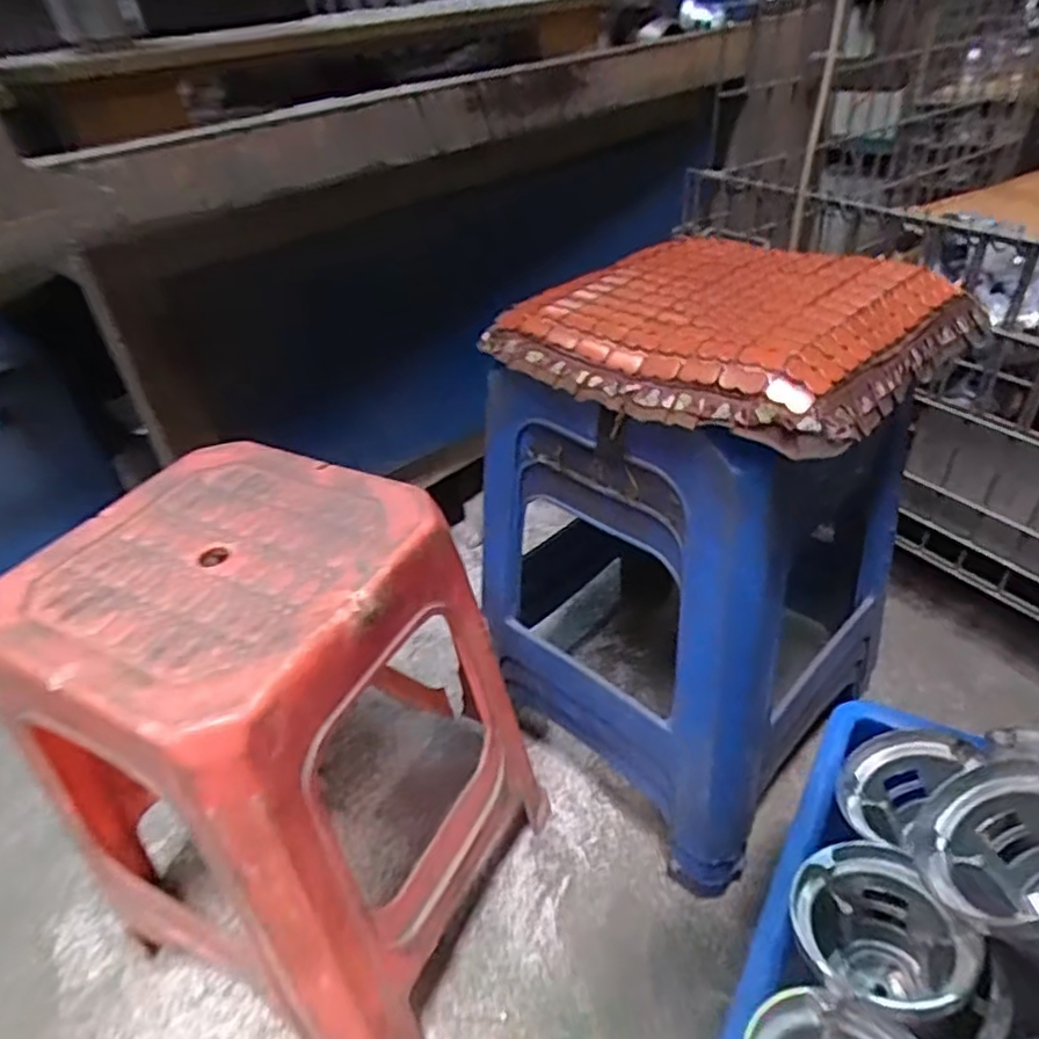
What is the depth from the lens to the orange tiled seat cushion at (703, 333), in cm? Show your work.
Opposite edges: (501, 314), (937, 372)
Real size across the line of sight ≈ 33.6 cm
Apparent size = √((937 - 501)² + (372 - 314)²) = 440 px
Focal length ≈ 720 px
Distance from the camera = focal length · real size / apparent size = 720 · 33.6 / 440 = 55.0 cm
